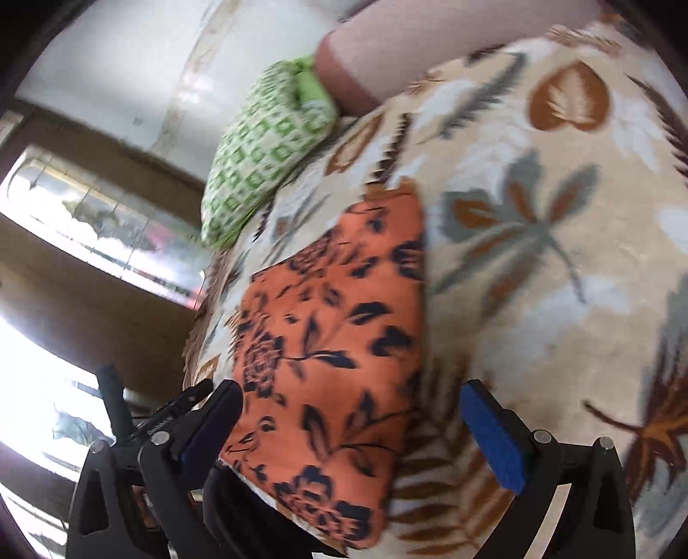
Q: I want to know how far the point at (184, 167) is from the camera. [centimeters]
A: About 100.4 centimeters from the camera.
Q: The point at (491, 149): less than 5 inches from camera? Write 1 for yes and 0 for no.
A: 0
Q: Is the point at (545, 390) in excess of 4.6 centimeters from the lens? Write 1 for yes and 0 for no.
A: 1
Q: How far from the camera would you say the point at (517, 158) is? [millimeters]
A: About 184 millimeters.
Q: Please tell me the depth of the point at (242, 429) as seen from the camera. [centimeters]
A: Looks like 23.7 centimeters.
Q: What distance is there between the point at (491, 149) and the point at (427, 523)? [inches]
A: 12.9 inches or so.
